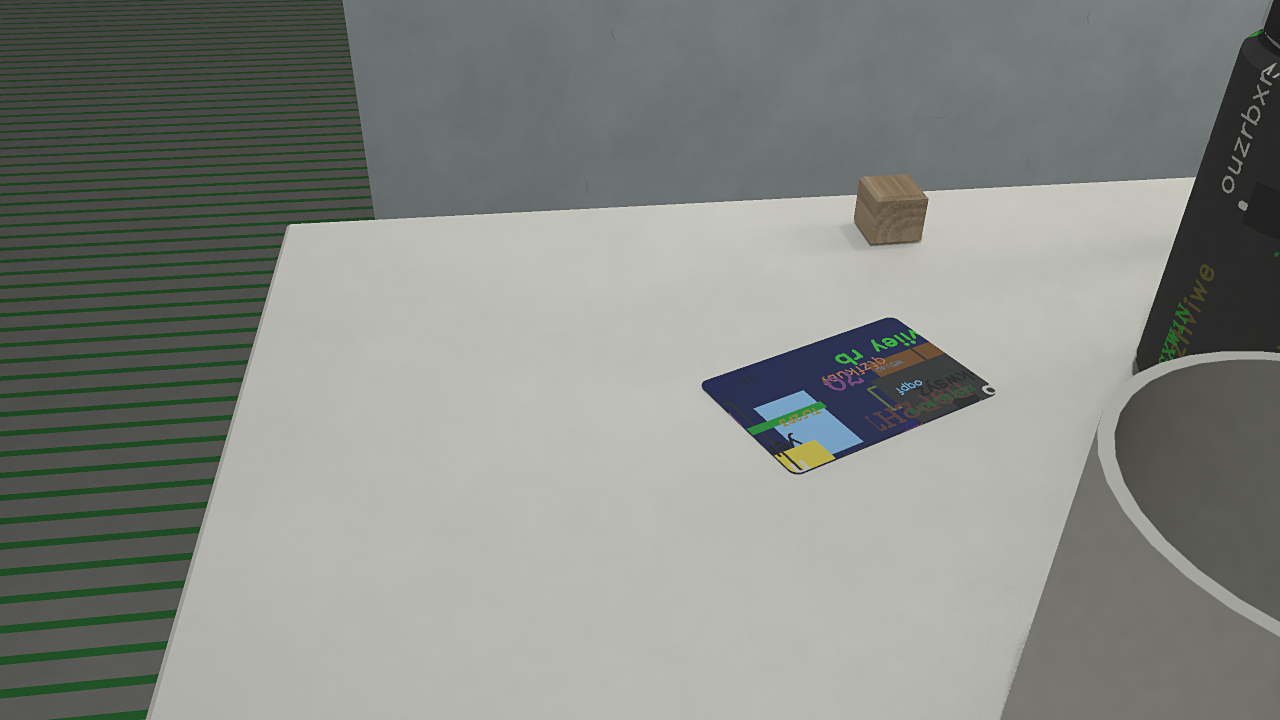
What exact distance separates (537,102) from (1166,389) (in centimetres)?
64.7

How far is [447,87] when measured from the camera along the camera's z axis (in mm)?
787

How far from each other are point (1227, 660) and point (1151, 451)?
6.9 cm

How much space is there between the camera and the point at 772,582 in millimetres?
286

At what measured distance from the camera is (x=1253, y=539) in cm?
24.3

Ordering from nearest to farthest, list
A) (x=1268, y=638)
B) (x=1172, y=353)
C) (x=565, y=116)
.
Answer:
(x=1268, y=638) → (x=1172, y=353) → (x=565, y=116)

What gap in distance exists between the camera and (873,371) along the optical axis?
365 mm

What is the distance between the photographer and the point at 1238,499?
0.238m

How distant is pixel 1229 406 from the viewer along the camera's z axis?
224 mm

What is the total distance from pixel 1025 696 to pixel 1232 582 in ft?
0.220

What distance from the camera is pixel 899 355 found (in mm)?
373

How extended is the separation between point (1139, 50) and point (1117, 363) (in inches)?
22.98

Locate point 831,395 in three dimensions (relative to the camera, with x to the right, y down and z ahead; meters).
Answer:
(0.064, 0.012, 0.353)

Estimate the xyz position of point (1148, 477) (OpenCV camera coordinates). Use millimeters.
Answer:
(112, 26, 233)

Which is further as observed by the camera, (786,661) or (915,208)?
(915,208)

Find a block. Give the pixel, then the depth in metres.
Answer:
[890, 209], 0.430 metres

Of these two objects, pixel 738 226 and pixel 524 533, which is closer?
pixel 524 533

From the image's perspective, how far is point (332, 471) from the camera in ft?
1.051
